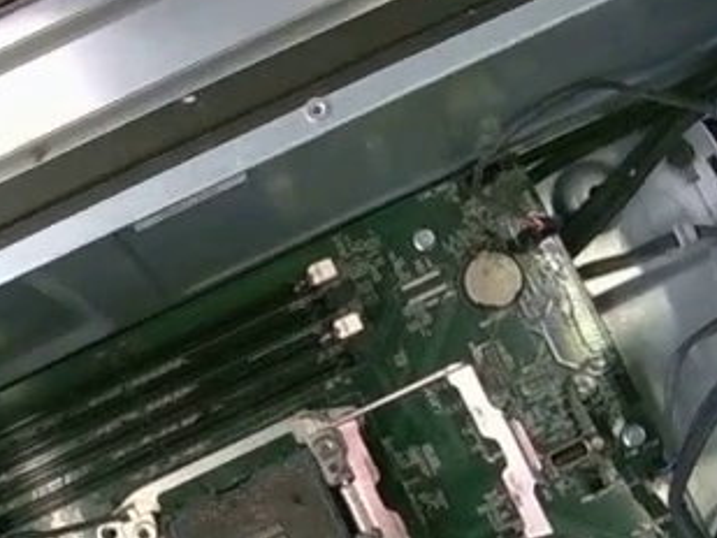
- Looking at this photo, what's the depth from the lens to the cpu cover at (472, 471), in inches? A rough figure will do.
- 13 inches
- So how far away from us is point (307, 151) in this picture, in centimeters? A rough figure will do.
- 20 centimeters
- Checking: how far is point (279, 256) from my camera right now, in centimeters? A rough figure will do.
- 33 centimeters
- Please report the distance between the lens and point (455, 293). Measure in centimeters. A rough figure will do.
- 33 centimeters
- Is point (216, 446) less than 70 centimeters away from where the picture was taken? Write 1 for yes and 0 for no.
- 1
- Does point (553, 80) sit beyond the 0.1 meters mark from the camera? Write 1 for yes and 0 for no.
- 1
